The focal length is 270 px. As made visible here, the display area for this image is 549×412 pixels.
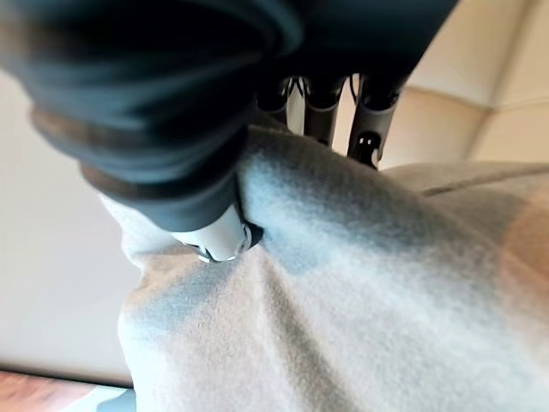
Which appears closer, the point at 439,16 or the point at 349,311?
the point at 439,16

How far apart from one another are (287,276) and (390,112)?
8.3 centimetres

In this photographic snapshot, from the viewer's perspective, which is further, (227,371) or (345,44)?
(227,371)

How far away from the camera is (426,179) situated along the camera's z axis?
0.388 ft

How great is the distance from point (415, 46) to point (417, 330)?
11.1 cm

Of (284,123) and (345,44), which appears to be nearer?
(345,44)

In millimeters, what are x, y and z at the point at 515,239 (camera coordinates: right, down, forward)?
(91, 8, 97)

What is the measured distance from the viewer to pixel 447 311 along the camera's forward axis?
0.109m

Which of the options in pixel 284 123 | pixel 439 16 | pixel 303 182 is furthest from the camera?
pixel 284 123

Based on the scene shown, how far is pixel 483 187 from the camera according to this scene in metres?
0.105

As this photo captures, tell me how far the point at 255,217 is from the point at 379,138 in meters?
0.069

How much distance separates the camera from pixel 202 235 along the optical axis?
12.0 cm

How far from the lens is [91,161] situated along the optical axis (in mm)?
80

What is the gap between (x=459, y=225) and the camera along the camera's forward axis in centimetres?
9.5

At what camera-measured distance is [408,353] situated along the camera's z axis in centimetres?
12.4

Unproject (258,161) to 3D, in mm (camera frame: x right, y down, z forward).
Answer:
(-1, -19, 92)

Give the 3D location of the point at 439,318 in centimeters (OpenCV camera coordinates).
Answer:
(7.3, 4.2, 11.2)

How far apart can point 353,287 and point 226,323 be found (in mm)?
62

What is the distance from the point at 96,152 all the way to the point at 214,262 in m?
0.074

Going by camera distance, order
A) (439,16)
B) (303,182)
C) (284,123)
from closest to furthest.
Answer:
(439,16)
(303,182)
(284,123)

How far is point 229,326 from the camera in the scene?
12.7 cm

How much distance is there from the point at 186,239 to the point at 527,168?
5.83 inches

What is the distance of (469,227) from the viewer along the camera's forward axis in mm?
97
